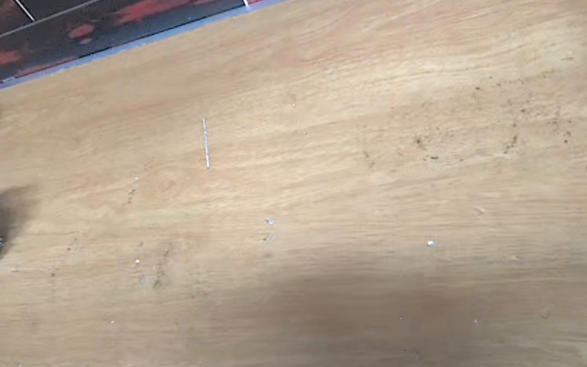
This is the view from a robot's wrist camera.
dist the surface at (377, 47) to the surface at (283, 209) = 14 centimeters
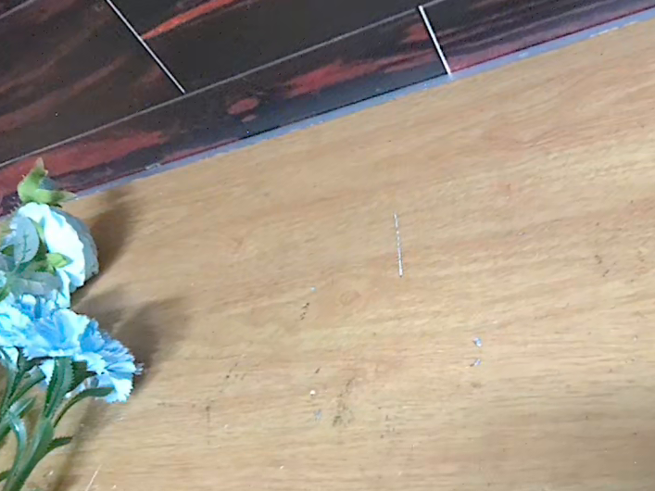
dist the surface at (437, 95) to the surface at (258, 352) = 21 centimeters
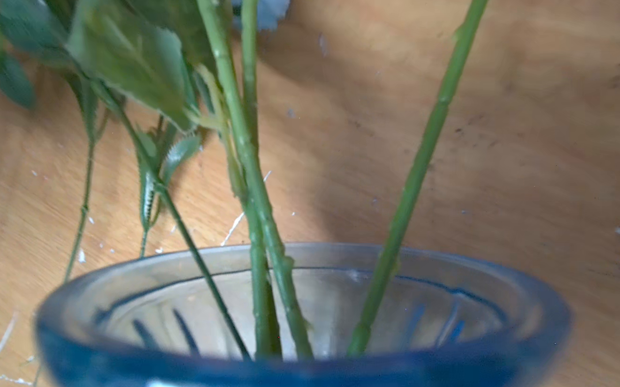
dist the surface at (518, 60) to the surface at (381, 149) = 6 centimeters
